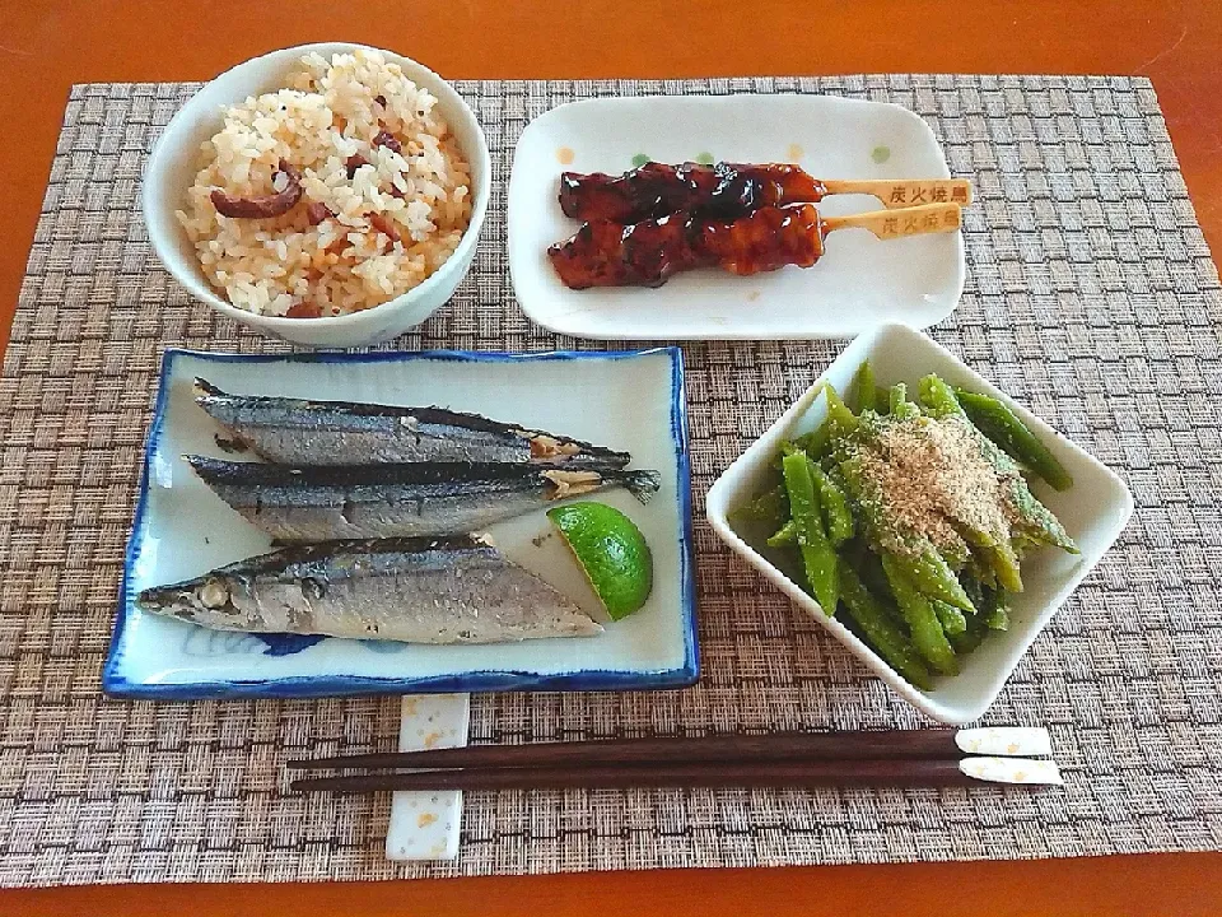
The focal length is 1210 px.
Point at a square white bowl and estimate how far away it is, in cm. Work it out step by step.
Pixel: (1039, 569)
Edge pixels: (791, 409), (1058, 608)
Size in pixels = √((1058 − 791)² + (608 − 409)²) = 333 px
Real size ≈ 10.0 cm
Distance from the camera = focal length × real size / size in pixels = 1210 × 10.0 / 333 = 36.3 cm
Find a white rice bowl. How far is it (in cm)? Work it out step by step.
Pixel: (321, 157)
Edge pixels: (204, 271), (443, 119)
Size in pixels = √((443 − 204)² + (271 − 119)²) = 283 px
Real size ≈ 9.5 cm
Distance from the camera = focal length × real size / size in pixels = 1210 × 9.5 / 283 = 40.6 cm
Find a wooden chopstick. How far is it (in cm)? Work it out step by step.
Pixel: (657, 778)
Edge pixels: (295, 783), (973, 778)
Size in pixels = √((973 − 295)² + (783 − 778)²) = 678 px
Real size ≈ 20.6 cm
Distance from the camera = focal length × real size / size in pixels = 1210 × 20.6 / 678 = 36.8 cm
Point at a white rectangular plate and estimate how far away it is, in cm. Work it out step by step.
Pixel: (414, 378)
Edge pixels: (129, 562), (689, 496)
Size in pixels = √((689 − 129)² + (562 − 496)²) = 564 px
Real size ≈ 18.3 cm
Distance from the camera = focal length × real size / size in pixels = 1210 × 18.3 / 564 = 39.3 cm
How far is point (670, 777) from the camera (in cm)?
36.7
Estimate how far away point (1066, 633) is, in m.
0.40
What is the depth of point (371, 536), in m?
0.39
